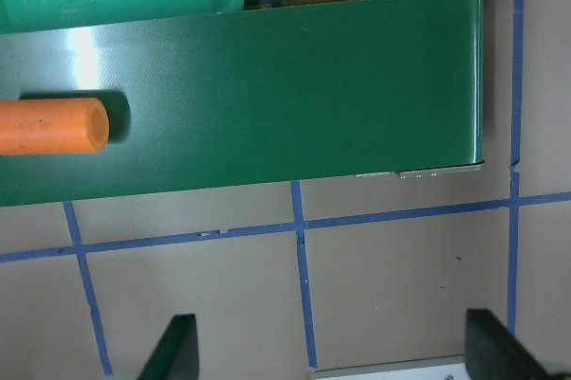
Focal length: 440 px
Assess: does a 55 centimetres forward motion of the gripper take the fingertips past the green tray at <356, 86>? Answer yes or no.
Answer:
Yes.
Compared with the green tray at <356, 86>, is the printed orange cylinder on the right or the left in the picture?
Answer:
Left.
Would a 26 centimetres advance along the gripper axis leave the fingertips short of the level of the printed orange cylinder? Answer yes or no.
Answer:
No.
